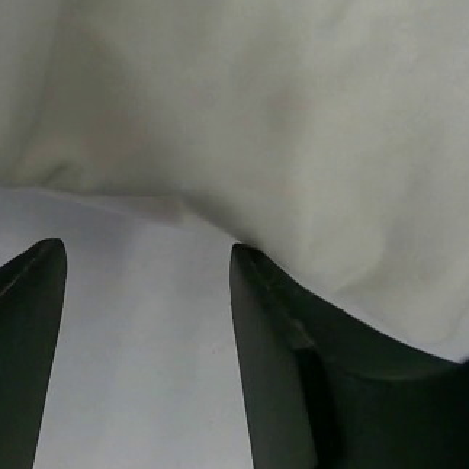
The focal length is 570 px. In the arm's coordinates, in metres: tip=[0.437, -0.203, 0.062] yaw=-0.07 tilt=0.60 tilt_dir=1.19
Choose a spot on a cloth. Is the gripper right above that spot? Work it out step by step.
Cloth: pixel (350, 45)
Spot straight below the gripper: (129, 209)
Error right in the image ≈ 0.072 m
Error up in the image ≈ 0.050 m
Image right, in the arm's axes = (cos(yaw), sin(yaw)) = (cos(-0.07), sin(-0.07)) = (0.998, -0.070)
Image up, in the arm's axes = (-sin(yaw), cos(yaw)) = (0.070, 0.998)
Move = error right × image right + error up × image up = 0.072 × (0.998, -0.070) + 0.050 × (0.070, 0.998) = (0.075, 0.045) m
New position = tip + move = (0.437, -0.203) + (0.075, 0.045) = (0.512, -0.158) m
Length of the move = √(0.075² + 0.045²) = 0.087 m
Lined up (within 0.02 m)? 0.087 ≥ 0.02, so no
